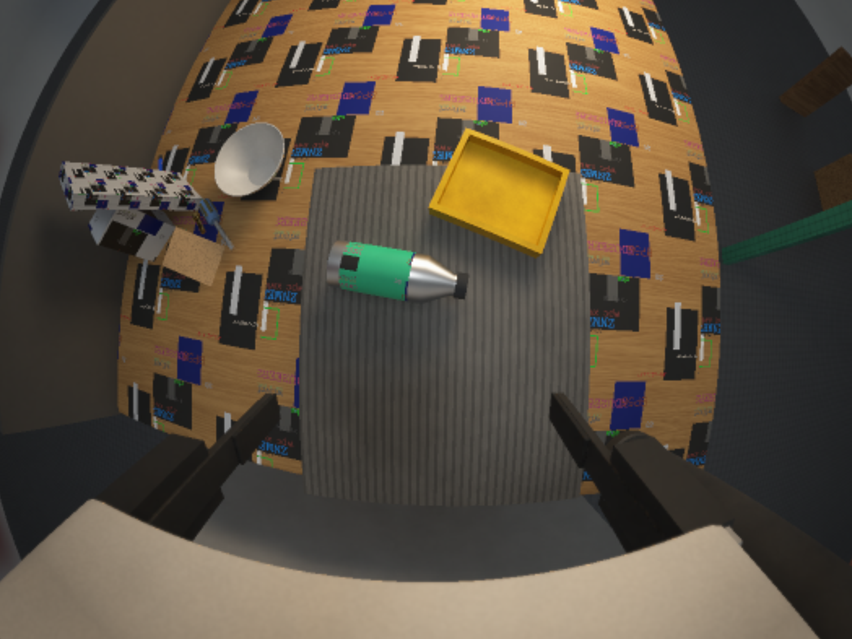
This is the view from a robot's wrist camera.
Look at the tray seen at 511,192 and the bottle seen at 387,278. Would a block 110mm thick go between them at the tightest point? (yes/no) No.
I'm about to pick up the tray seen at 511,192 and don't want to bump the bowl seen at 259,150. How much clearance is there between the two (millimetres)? 204
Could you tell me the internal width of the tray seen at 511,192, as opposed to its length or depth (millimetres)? 108
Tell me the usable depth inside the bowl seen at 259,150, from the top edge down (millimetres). 44
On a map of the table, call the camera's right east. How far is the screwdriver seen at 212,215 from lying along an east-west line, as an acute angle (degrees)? 48
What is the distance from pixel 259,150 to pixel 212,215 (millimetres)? 118
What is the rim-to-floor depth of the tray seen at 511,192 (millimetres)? 18
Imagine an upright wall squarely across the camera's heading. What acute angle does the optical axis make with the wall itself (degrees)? 3
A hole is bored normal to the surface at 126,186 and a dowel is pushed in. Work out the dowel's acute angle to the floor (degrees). 20
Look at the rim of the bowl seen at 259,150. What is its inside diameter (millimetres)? 112
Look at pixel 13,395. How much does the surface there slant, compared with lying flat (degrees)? 90
